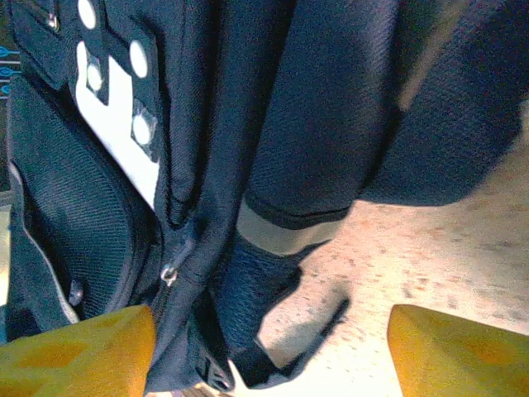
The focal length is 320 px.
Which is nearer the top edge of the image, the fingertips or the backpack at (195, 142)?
the backpack at (195, 142)
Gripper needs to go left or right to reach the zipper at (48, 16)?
left
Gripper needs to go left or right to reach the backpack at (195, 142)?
left
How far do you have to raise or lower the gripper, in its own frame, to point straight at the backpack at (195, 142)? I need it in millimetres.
up: 36 millimetres
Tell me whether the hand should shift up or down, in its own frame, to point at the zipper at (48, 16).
up
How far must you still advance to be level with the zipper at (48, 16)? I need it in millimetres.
171 millimetres
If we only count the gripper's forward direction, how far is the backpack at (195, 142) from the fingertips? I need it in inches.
2.3 inches
